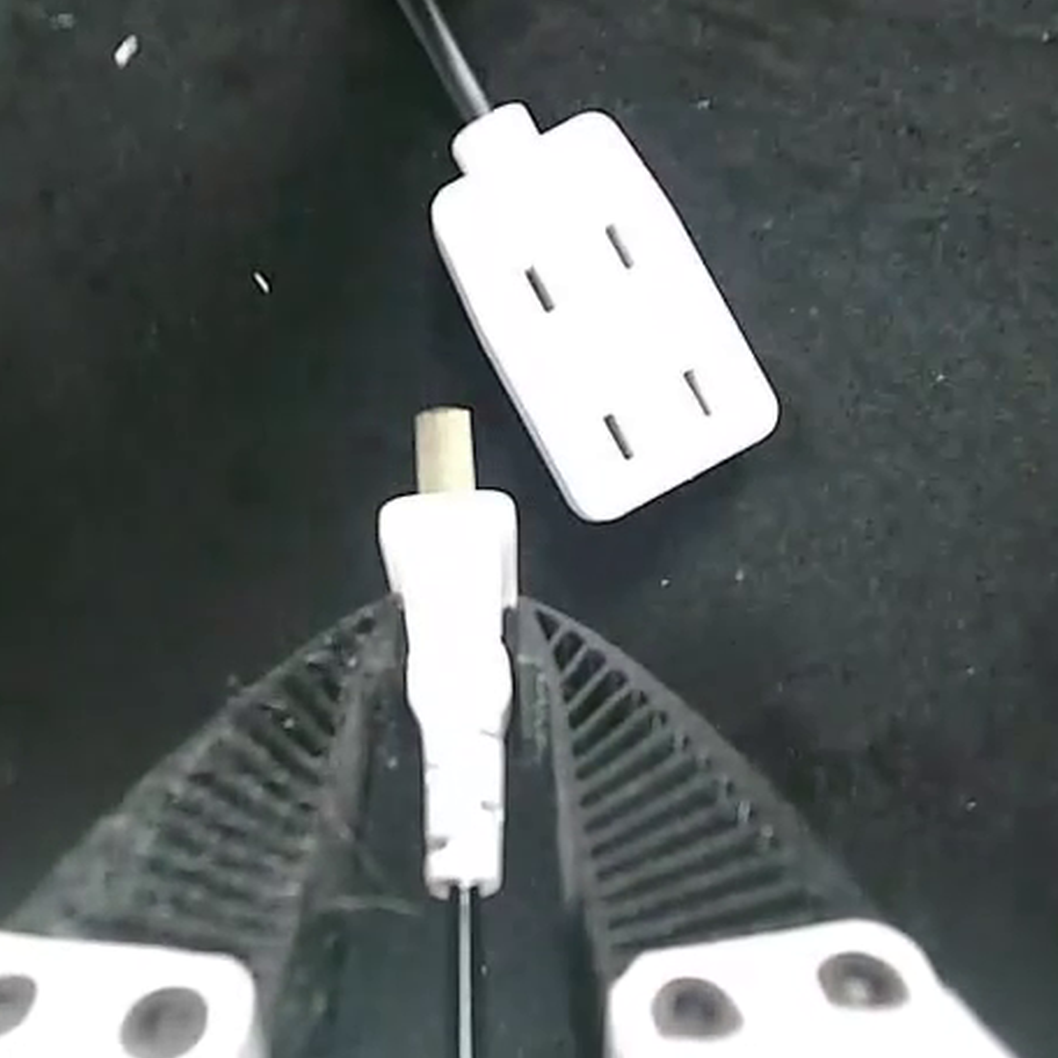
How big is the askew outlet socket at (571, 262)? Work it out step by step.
Real size ≈ 5.3 cm
Endpoints: (491, 114), (688, 478)
Size in the image = √((688 - 491)² + (478 - 114)²) = 414 px
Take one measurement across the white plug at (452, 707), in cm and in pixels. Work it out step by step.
Real size ≈ 5.7 cm
Endpoints: (444, 407), (457, 889)
Size in the image = √((457 - 444)² + (889 - 407)²) = 482 px
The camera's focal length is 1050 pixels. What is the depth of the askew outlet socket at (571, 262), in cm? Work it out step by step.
Depth = focal length × real size / size in the image = 1050 × 5.3 / 414 = 13.4 cm
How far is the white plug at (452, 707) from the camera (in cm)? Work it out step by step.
Depth = focal length × real size / size in the image = 1050 × 5.7 / 482 = 12.4 cm
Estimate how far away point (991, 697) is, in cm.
15.7
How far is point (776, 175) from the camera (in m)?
0.154
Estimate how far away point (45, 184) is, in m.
0.150
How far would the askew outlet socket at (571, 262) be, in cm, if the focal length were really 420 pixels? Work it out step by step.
Depth = focal length × real size / size in the image = 420 × 5.3 / 414 = 5.4 cm
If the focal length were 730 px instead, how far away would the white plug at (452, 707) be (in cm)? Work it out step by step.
Depth = focal length × real size / size in the image = 730 × 5.7 / 482 = 8.6 cm
